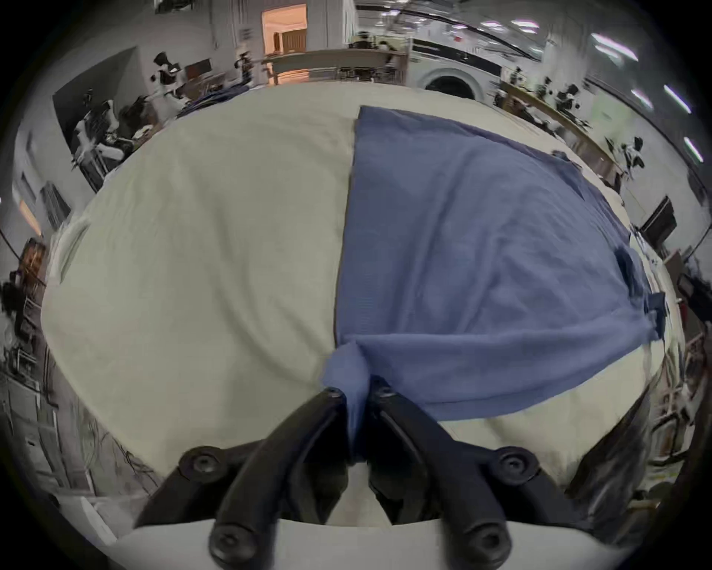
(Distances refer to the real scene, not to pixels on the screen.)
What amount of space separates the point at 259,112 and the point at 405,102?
1.108 ft

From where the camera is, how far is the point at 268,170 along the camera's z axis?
193 millimetres

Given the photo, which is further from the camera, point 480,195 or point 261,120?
point 261,120

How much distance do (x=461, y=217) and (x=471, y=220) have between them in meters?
0.013

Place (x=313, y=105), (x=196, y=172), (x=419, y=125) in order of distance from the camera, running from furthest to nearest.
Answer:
(x=313, y=105) > (x=419, y=125) > (x=196, y=172)

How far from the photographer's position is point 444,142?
237 mm

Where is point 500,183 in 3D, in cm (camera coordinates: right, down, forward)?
(19.5, -13.9, 22.2)

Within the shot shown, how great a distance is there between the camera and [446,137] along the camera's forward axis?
0.805 feet

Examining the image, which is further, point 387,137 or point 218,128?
point 218,128

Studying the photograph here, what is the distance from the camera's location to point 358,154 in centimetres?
21.5

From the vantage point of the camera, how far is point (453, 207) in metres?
0.206

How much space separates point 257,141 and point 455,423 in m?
0.409

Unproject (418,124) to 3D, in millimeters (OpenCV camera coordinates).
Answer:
(94, -243, 251)

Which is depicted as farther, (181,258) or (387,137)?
(387,137)

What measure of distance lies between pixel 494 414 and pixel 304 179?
0.295m

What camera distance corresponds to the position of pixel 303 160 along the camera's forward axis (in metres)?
0.204

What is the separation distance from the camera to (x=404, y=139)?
23.6 centimetres

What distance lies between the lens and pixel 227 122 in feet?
0.983

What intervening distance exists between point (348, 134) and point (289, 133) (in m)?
0.087

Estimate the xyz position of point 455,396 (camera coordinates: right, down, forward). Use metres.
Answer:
(0.086, 0.096, 0.154)

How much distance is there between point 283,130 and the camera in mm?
252

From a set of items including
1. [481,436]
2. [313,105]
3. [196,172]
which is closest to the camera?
[481,436]

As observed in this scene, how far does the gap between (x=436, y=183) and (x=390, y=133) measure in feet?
0.358
